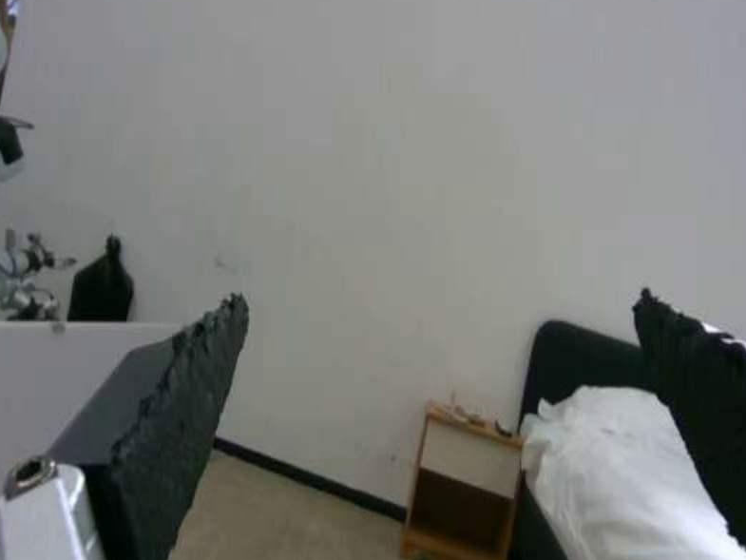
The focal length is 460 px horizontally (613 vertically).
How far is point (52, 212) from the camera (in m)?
2.26
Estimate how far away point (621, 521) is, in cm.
90.6
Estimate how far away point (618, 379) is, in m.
1.99
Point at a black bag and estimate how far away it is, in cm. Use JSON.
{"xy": [104, 286], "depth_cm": 217.0}
